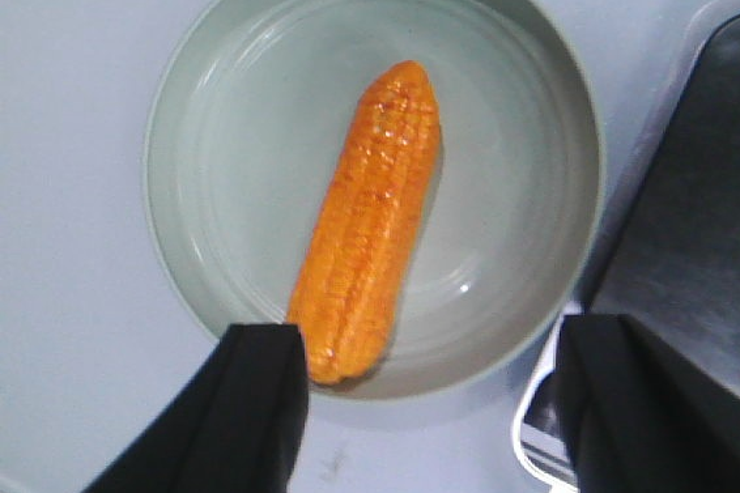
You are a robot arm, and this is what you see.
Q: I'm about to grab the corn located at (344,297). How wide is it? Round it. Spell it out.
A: Four centimetres
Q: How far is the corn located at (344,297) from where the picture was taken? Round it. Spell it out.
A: Twenty-five centimetres
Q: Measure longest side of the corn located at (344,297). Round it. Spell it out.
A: Thirteen centimetres
